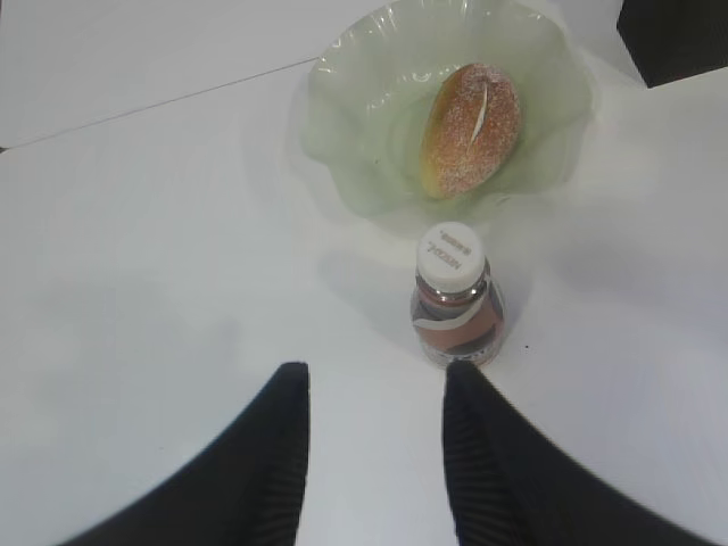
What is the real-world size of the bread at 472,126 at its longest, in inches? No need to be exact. 4in
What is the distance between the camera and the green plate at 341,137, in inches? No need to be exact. 18in
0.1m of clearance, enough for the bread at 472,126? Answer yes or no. yes
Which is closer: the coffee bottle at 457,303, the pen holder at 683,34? the coffee bottle
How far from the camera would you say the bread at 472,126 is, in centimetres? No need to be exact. 40cm
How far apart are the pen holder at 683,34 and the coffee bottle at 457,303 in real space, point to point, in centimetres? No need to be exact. 29cm
